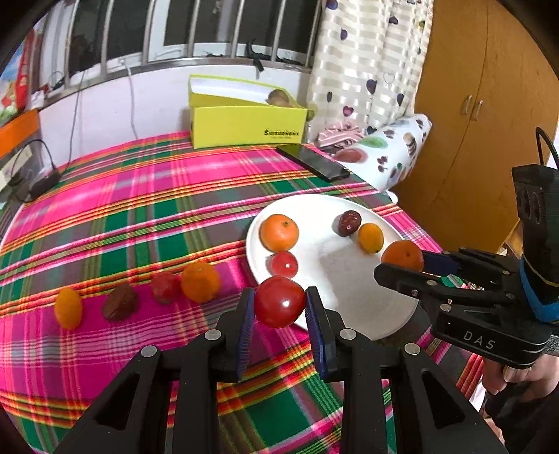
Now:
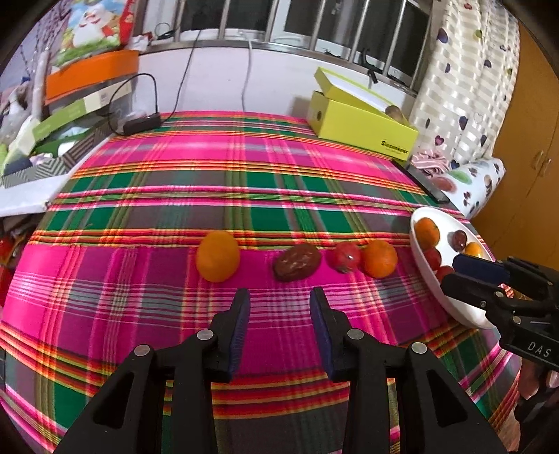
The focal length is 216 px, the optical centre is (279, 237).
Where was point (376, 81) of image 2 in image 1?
[262, 69]
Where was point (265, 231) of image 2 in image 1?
[107, 275]
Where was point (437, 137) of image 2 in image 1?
[345, 108]
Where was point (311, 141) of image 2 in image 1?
[184, 156]
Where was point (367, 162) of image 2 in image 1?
[242, 160]
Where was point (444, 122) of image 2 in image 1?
[350, 91]
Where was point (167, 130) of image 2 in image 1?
[63, 184]
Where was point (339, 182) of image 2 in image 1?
[193, 198]
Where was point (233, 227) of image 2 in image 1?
[87, 277]
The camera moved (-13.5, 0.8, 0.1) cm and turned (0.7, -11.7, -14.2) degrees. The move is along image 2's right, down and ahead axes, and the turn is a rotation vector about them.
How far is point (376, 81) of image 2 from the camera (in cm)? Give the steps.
In image 1: (262, 69)
Lens distortion: too large to triangulate
Depth ≈ 51.7 cm
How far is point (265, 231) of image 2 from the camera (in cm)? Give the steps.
In image 1: (107, 275)
Lens distortion: too large to triangulate
Depth ≈ 20.6 cm
